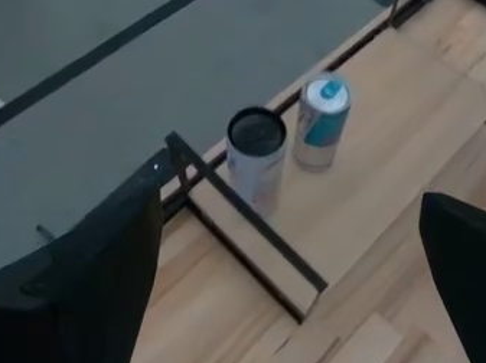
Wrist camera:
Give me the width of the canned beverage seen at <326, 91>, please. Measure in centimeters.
Best guess: 4.9 cm.
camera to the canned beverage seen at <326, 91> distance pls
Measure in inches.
It's about 19.0 in away.
